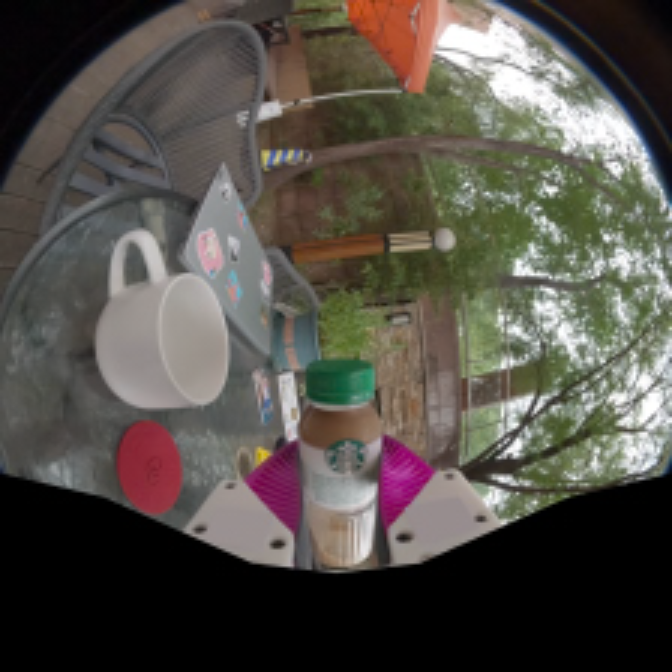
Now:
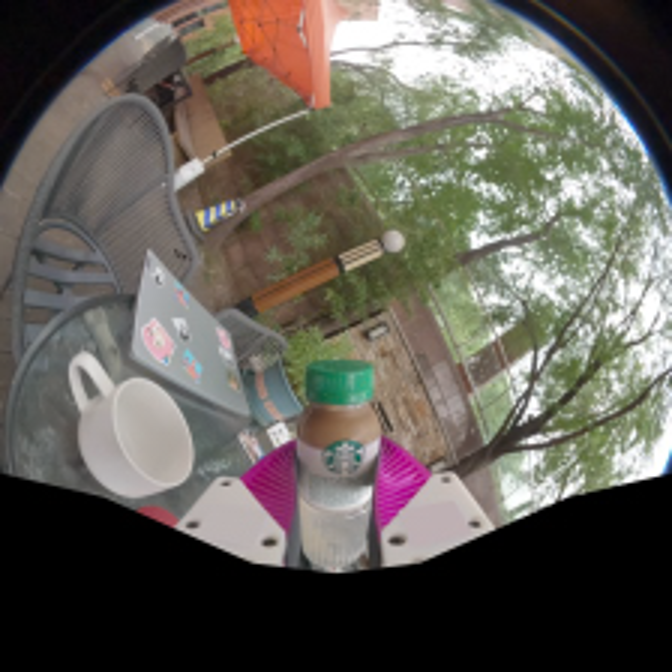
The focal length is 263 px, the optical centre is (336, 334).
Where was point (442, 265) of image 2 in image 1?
[482, 279]
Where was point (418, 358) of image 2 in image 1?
[429, 359]
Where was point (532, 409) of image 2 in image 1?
[514, 449]
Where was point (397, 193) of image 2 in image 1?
[460, 196]
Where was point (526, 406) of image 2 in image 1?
[510, 444]
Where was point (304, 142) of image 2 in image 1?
[387, 118]
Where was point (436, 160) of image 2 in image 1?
[507, 179]
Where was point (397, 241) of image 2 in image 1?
[448, 241]
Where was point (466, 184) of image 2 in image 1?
[528, 213]
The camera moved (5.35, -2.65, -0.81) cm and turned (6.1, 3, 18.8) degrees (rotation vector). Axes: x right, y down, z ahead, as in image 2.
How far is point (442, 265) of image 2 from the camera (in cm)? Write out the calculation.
In image 1: (482, 279)
Lens distortion: too large to triangulate
Depth ≈ 281.3 cm
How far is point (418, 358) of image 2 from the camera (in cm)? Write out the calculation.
In image 1: (429, 359)
Lens distortion: small
Corrected for the turn = (429, 359) rotated by (-6.1, -3, -18.8) degrees = (422, 357)
Parallax in x = 422 − 418 = 4 px, too small to triangulate
Depth ≈ 325.8 cm
